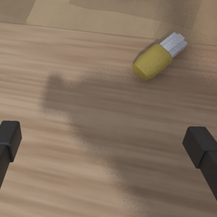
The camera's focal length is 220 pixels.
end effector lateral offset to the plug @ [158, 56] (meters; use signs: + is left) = -0.039
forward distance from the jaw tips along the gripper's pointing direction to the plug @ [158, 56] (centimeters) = 5.9
